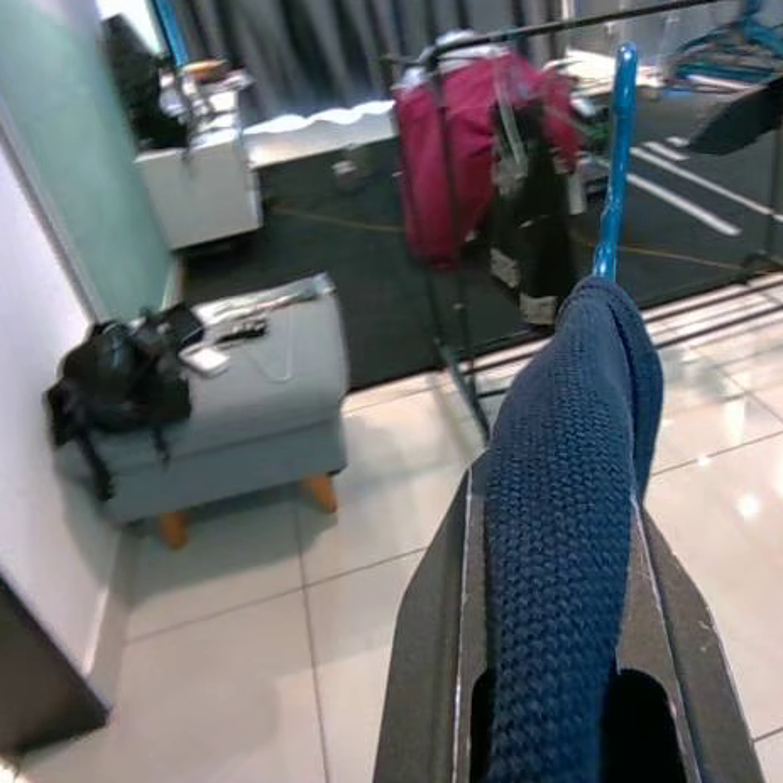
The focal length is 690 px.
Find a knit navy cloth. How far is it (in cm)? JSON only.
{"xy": [580, 415], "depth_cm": 9.1}
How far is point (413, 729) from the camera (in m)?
0.062
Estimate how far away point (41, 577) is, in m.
1.017
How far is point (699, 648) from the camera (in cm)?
6.8
